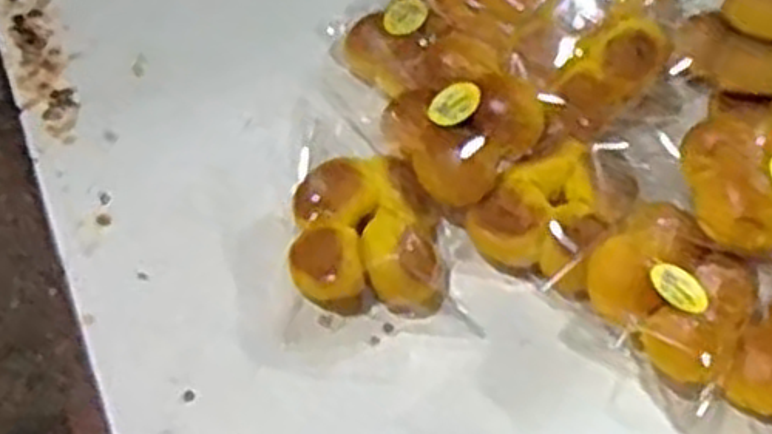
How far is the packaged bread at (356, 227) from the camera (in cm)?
73.7
